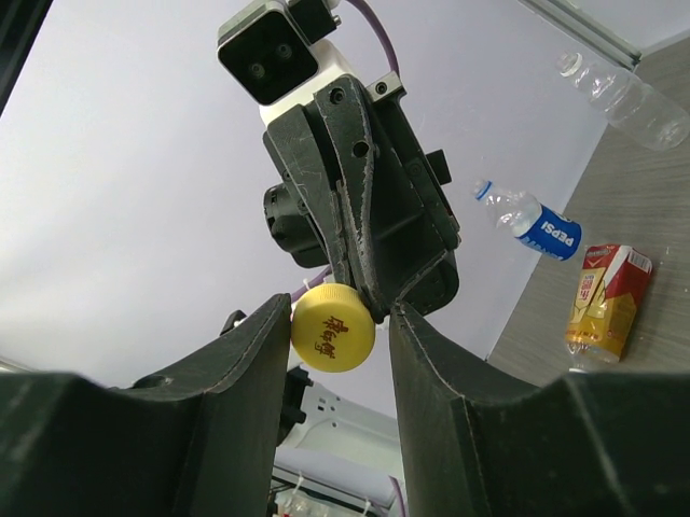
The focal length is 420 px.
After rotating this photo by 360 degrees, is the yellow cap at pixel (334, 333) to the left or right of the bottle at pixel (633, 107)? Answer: left
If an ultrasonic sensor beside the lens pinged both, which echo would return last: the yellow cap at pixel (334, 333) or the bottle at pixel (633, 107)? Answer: the bottle
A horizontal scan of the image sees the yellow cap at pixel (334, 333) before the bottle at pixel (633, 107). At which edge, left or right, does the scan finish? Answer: right
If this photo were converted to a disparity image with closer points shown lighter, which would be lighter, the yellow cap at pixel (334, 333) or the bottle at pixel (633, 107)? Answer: the yellow cap
